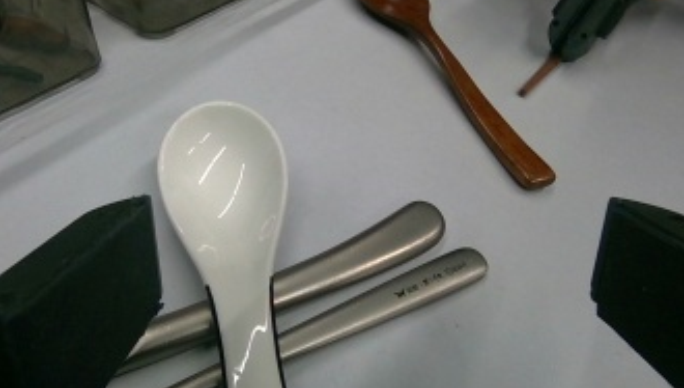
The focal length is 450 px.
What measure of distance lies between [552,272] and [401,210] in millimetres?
59

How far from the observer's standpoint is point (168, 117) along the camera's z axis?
0.184 meters

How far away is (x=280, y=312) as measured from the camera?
137 mm

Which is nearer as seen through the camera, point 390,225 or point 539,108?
point 390,225

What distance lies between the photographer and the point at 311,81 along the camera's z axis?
8.35 inches

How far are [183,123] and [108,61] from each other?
0.252 ft

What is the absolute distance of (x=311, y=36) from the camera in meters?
0.236

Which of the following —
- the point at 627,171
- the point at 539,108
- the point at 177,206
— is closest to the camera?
the point at 177,206

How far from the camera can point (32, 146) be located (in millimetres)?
164

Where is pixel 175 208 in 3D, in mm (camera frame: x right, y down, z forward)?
(-53, 5, 142)

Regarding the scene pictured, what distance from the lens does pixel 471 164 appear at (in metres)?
0.194

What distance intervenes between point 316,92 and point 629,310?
6.33 inches

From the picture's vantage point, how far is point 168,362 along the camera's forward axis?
0.125 meters

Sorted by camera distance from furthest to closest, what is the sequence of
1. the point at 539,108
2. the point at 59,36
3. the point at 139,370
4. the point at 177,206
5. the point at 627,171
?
the point at 539,108 > the point at 627,171 > the point at 59,36 > the point at 177,206 > the point at 139,370

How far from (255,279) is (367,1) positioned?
0.185m

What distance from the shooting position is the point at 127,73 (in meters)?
0.197

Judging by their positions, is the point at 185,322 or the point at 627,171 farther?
the point at 627,171

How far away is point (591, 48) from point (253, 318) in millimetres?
265

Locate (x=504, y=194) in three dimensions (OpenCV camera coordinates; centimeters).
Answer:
(6.7, 0.0, 18.5)

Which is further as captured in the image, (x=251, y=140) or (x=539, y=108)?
(x=539, y=108)

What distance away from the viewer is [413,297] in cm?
14.4

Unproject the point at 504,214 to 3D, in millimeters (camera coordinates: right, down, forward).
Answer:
(64, 8, 178)

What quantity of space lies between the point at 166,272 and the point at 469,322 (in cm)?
9.8
